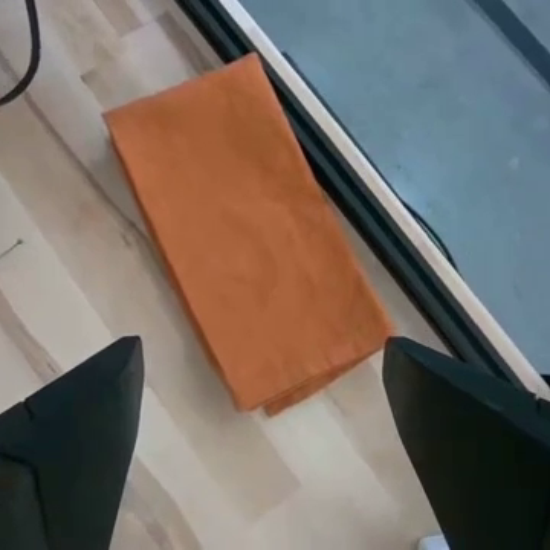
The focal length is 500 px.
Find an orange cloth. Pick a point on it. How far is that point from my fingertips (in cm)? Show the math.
Where the fingertips would meet: pixel (280, 359), depth ≈ 10.9 cm
Orange cloth: pixel (268, 275), depth ≈ 34.5 cm
Ahead = object depth − fingertip depth = 34.5 − 10.9 = 23.6 cm
Right of the fingertips ≈ 1.4 cm
Down from the fingertips ≈ -1.8 cm
Distance = √(ahead² + right² + down²) = √(23.6² + 1.4² + (-1.8)²) = 23.7 cm
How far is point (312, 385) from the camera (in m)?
0.338
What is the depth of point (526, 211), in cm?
134.2
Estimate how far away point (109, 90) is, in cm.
37.3
